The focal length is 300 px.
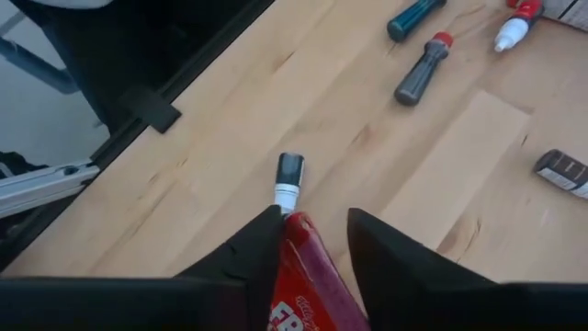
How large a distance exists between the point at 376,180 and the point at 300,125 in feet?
0.239

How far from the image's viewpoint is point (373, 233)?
0.267 ft

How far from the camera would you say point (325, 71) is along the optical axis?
252 millimetres

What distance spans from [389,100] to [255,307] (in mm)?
207

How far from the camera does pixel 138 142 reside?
255 millimetres

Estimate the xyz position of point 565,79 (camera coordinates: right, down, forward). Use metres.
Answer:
(0.207, -0.066, 0.224)

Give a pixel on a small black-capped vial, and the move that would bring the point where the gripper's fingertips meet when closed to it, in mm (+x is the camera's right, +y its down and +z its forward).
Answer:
(288, 177), offset (-12, -11, 101)

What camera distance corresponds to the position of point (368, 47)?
0.254 meters

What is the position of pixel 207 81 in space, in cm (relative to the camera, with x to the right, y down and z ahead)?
(-7.5, -7.6, 26.5)

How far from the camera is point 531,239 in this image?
0.194 m

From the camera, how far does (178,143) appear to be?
250 millimetres

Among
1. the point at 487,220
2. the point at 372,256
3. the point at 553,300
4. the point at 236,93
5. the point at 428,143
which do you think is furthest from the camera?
the point at 236,93

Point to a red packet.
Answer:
(305, 269)

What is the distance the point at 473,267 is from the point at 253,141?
0.591 ft

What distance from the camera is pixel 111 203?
0.241m

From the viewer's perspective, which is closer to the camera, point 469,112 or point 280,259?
point 280,259

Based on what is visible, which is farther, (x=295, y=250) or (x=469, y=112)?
(x=469, y=112)

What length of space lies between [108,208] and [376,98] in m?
0.233

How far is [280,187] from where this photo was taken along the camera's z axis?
0.691ft
